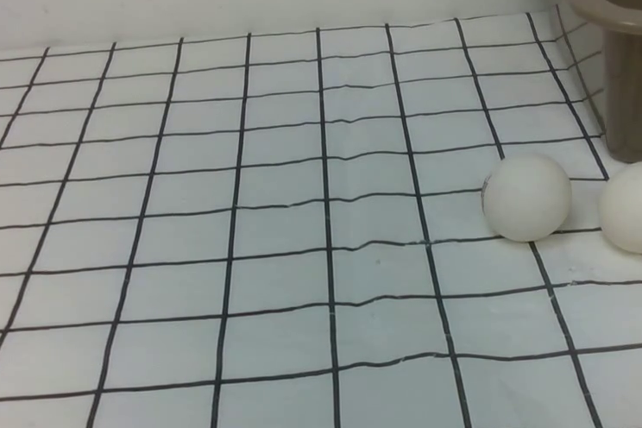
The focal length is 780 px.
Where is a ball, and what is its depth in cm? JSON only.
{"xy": [529, 191], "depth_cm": 34.1}
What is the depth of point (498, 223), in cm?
35.1
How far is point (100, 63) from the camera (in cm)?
52.4
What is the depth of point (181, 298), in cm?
35.1
